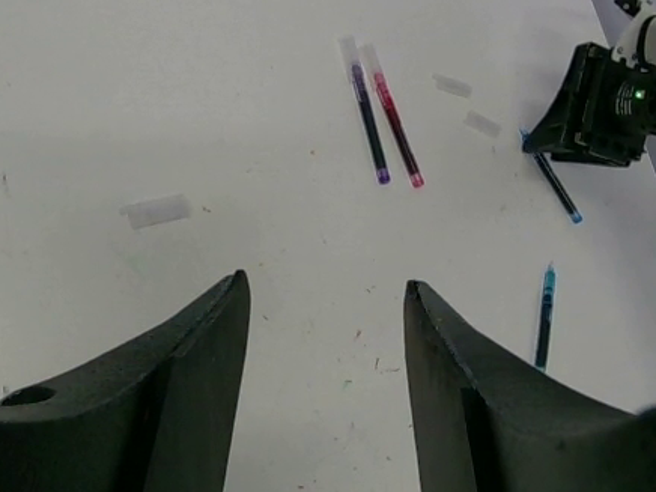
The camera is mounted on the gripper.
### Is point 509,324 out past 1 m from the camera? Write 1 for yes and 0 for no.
0

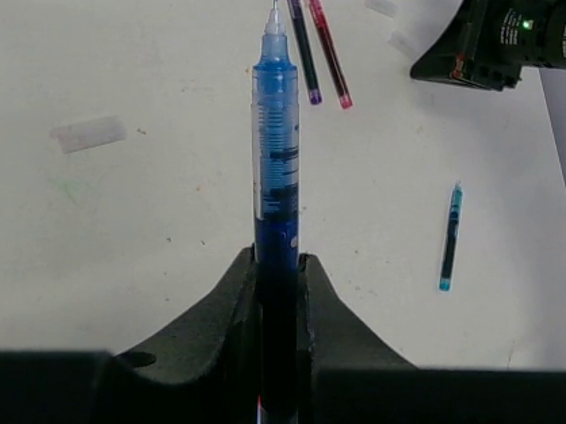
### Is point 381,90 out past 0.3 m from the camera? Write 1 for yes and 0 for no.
1

